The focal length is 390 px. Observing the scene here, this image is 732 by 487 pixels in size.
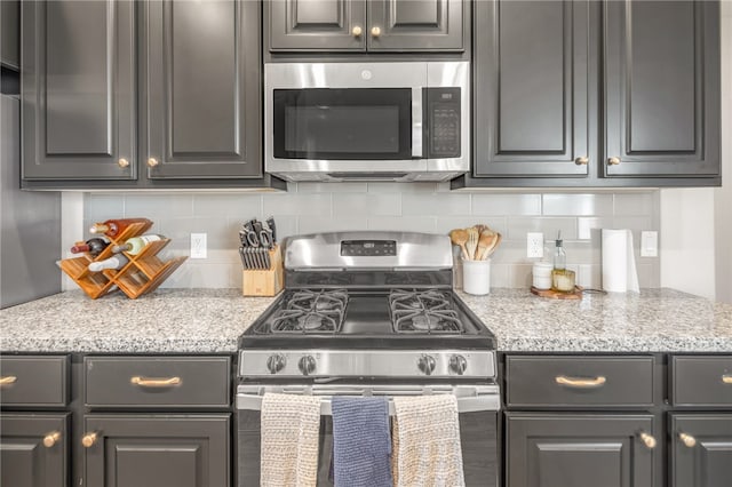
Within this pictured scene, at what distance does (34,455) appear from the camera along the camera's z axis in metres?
1.17

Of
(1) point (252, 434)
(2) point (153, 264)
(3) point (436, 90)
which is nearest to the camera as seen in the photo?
(1) point (252, 434)

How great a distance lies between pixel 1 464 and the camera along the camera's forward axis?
1.17 metres

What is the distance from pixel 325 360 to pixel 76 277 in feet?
3.95

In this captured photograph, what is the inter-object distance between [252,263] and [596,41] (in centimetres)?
167

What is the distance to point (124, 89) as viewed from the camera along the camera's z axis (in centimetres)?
153

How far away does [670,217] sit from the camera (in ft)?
6.10

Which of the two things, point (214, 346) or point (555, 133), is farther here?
point (555, 133)

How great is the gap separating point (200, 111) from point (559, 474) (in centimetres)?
176

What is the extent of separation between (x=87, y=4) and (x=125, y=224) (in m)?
0.89

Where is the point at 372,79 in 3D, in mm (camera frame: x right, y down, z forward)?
(24, -630, 1485)

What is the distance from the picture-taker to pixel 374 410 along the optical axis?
1.05m

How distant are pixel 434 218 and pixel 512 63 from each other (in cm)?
74

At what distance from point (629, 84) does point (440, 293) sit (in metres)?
1.11

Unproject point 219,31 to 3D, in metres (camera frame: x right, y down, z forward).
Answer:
(-0.57, -0.83, 1.51)

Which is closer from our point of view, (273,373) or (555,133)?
(273,373)

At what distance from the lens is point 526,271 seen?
75.0 inches

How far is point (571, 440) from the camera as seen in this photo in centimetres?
116

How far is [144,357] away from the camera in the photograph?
1.17m

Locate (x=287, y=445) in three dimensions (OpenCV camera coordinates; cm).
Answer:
(-21, 55, 106)

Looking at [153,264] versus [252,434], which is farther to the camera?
[153,264]

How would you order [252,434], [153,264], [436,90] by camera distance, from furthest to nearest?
1. [153,264]
2. [436,90]
3. [252,434]

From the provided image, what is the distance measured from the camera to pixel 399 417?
41.3 inches
